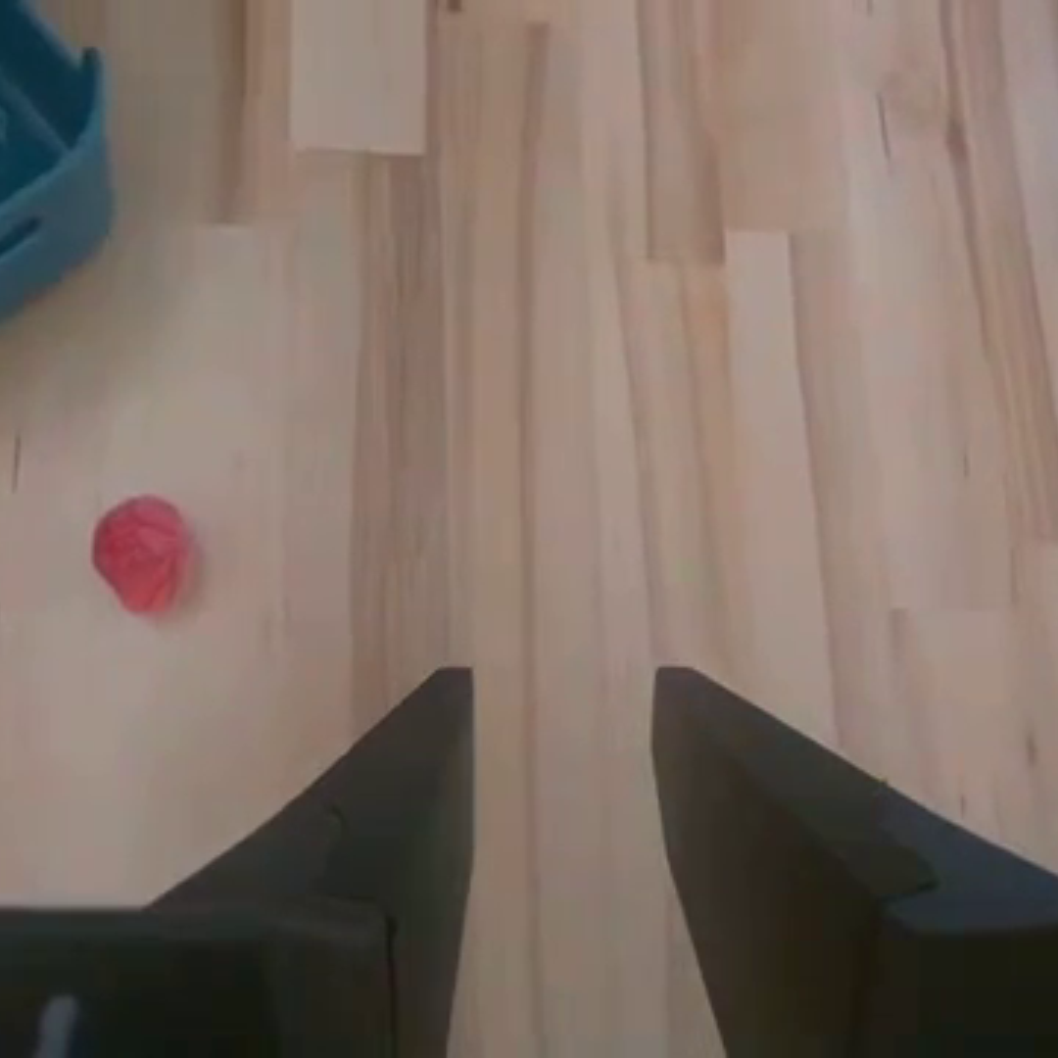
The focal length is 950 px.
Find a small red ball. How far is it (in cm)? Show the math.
Pixel: (136, 548)
Endpoints: (115, 510), (177, 595)
Apparent span = sqrt((177 - 115)^2 + (595 - 510)^2) = 105 px
Actual span ≈ 2.7 cm
Depth = focal length * actual span / apparent span = 950 * 2.7 / 105 = 24.4 cm
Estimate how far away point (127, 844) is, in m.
0.25
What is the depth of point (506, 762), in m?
0.27
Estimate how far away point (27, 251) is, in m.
0.24
